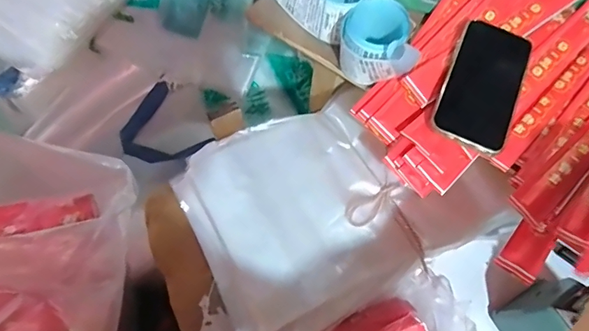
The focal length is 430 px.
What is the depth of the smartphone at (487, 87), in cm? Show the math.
Opposite edges: (503, 29), (462, 143)
Physical size across the view ~ 12.2 cm
Apparent size = sqrt((503 - 462)**2 + (143 - 29)**2) = 121 px
Distance = focal length * physical size / apparent size = 430 * 12.2 / 121 = 43.4 cm
